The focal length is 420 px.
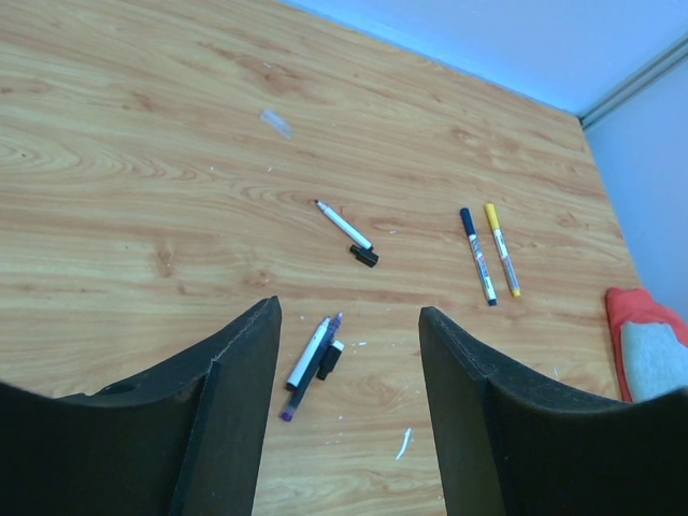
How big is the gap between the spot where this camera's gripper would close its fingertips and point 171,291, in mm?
275

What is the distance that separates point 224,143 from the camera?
460 millimetres

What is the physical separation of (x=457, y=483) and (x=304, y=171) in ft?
1.437

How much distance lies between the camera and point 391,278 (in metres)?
0.491

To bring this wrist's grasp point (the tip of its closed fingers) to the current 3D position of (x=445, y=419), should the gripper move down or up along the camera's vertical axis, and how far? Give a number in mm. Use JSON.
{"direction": "down", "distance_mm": 22}

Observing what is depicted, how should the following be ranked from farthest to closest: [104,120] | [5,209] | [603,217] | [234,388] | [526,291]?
[603,217], [526,291], [104,120], [5,209], [234,388]

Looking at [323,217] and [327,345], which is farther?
[323,217]

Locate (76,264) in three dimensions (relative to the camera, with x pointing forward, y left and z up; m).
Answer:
(0.347, 0.229, -0.003)

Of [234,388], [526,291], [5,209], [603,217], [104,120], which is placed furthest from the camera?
[603,217]

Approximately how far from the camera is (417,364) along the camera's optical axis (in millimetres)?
460

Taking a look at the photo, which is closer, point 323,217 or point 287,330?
point 287,330

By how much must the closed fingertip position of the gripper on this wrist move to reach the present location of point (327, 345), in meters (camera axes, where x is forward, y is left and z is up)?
(0.265, 0.022, -0.064)

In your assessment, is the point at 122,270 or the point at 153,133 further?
the point at 153,133

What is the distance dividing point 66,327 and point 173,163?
0.606 feet

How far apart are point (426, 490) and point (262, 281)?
26.0cm

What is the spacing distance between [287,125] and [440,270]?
26.1 cm

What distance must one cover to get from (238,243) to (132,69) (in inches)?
8.83

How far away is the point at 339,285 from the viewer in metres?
0.455

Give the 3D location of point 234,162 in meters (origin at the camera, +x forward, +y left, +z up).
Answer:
(0.457, 0.126, 0.108)

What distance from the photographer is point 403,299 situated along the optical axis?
0.487 m

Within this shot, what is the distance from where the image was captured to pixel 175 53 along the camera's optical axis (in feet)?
1.572

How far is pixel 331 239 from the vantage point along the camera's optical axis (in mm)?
475

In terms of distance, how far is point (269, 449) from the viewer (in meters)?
0.358

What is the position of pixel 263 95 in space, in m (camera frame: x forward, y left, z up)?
(0.515, 0.107, 0.205)

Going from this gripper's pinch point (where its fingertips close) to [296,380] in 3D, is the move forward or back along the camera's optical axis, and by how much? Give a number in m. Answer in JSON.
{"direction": "forward", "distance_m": 0.235}

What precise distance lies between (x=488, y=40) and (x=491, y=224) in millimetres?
354

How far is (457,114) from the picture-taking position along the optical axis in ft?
2.257
